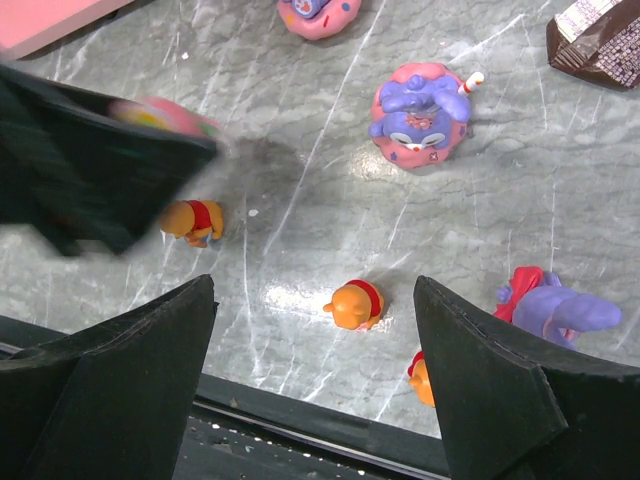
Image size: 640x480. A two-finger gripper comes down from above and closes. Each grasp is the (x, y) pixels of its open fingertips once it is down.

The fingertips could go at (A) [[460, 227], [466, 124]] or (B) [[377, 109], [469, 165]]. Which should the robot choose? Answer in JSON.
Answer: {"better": "B", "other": "finger_hits_object"}

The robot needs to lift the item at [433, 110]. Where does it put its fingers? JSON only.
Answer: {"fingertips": [[401, 170], [409, 62]]}

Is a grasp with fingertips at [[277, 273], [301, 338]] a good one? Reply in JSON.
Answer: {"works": false, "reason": "misses"}

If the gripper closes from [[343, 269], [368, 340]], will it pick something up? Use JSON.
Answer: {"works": true}

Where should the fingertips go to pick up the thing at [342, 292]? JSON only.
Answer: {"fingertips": [[340, 267], [386, 337]]}

